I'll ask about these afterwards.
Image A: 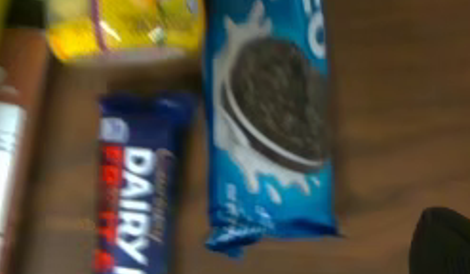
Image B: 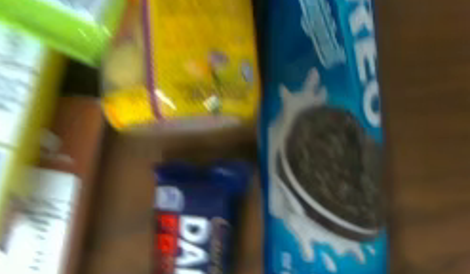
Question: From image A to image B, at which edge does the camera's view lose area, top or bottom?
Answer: Bottom

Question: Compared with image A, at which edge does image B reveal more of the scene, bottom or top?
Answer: Top

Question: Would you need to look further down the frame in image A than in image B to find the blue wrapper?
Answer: No

